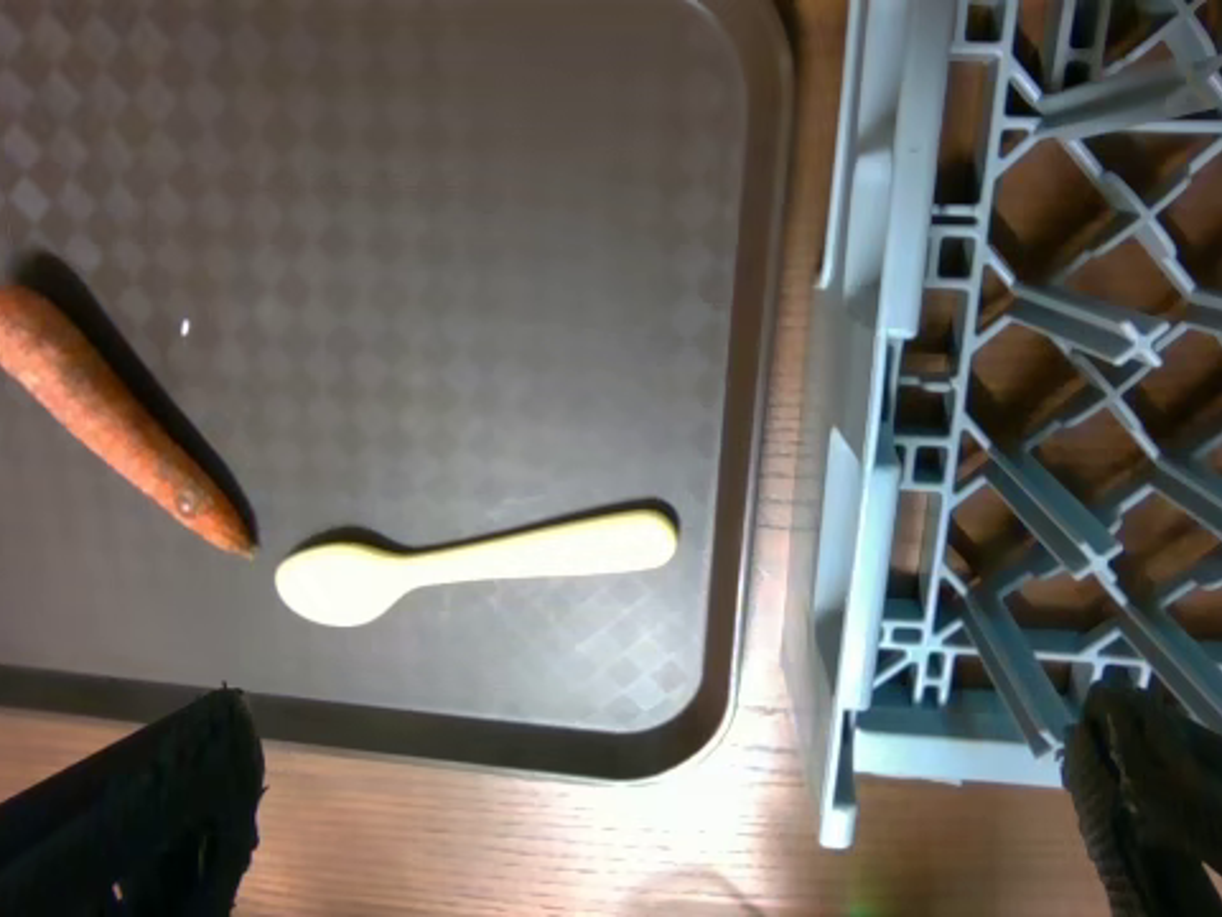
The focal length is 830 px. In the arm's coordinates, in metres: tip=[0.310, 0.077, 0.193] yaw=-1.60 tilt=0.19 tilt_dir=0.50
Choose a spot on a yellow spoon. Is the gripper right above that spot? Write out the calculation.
Yellow spoon: pixel (342, 582)
Going straight down, the gripper lands at: (707, 403)
Offset right in the picture ≈ -0.139 m
Offset up in the picture ≈ -0.074 m
Picture right, in the arm's axes = (cos(yaw), sin(yaw)) = (cos(-1.60), sin(-1.60)) = (-0.029, -1.000)
Picture up, in the arm's axes = (-sin(yaw), cos(yaw)) = (1.000, -0.029)
Move = offset right * picture right + offset up * picture up = -0.139 * (-0.029, -1.000) + (-0.074) * (1.000, -0.029) = (-0.070, 0.141) m
New position = tip + move = (0.310, 0.077) + (-0.070, 0.141) = (0.240, 0.218) m
Length of the move = sqrt((-0.070)^2 + 0.141^2) = 0.157 m
Lined up (within 0.02 m)? 0.157 >= 0.02, so no
